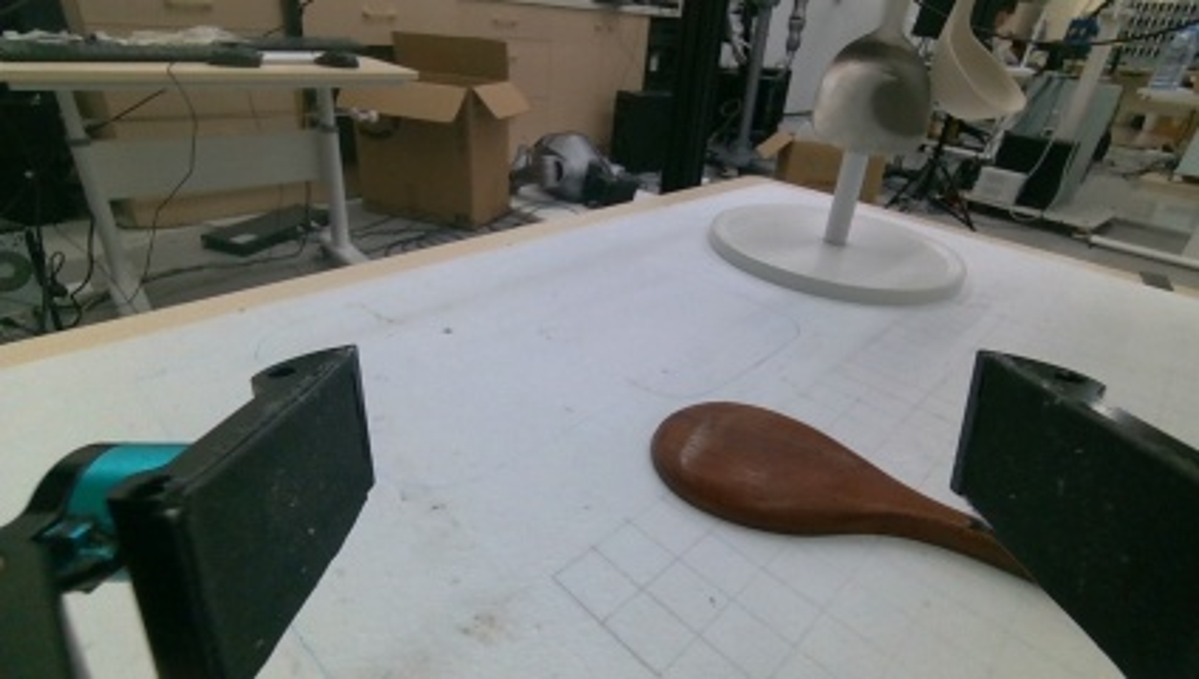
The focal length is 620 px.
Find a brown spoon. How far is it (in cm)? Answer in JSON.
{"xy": [747, 462], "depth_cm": 25.0}
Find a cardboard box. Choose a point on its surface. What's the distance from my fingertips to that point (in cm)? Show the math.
Where the fingertips would meet: at (652, 379), depth ≈ 11.4 cm
Cardboard box: at (434, 145), depth ≈ 222.5 cm
Ahead = object depth - fingertip depth = 222.5 - 11.4 = 211.1 cm
Right of the fingertips ≈ -61.3 cm
Down from the fingertips ≈ -71.0 cm
Total distance = √(ahead² + right² + down²) = √(211.1² + (-61.3)² + (-71.0)²) = 231.0 cm
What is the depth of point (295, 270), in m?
1.927
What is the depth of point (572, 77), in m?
3.120
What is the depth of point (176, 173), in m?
1.611
